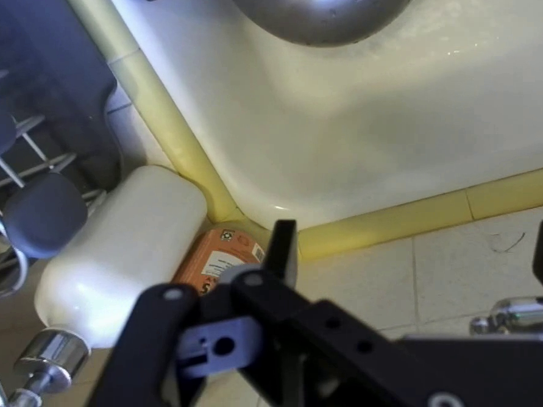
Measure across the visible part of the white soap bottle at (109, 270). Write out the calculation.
True span ≈ 13.9 cm
Edges: (63, 329), (182, 178)
Span in the image = √((182 − 63)² + (329 − 178)²) = 192 px
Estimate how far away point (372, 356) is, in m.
0.081
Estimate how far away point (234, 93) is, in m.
0.411
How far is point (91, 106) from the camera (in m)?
0.312
